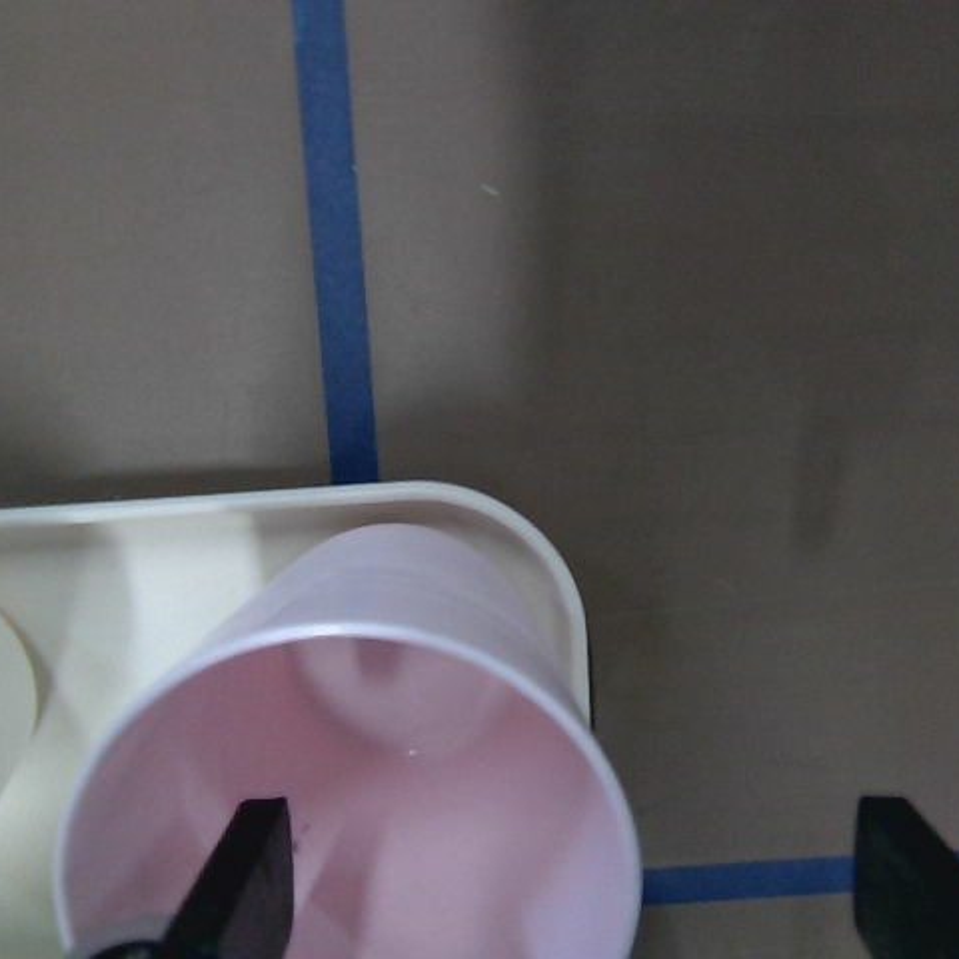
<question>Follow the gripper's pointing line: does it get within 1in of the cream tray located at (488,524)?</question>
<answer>No</answer>
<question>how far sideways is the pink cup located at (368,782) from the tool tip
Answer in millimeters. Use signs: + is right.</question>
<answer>-42</answer>
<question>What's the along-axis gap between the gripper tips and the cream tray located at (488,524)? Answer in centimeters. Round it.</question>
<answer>4</answer>
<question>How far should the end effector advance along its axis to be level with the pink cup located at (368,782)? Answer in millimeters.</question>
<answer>33</answer>
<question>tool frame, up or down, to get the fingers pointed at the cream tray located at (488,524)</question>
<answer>up</answer>
